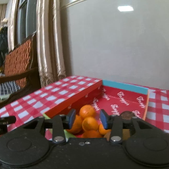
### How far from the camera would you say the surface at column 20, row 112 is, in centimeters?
26.3 cm

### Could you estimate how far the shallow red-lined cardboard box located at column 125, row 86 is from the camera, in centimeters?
29.2 cm

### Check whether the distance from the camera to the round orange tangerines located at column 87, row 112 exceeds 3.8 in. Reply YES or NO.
YES

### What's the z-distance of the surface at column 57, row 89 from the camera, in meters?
0.428 m

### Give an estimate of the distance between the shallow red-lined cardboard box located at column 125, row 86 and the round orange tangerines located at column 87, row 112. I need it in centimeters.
15.8 cm

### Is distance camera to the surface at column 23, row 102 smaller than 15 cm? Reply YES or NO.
NO

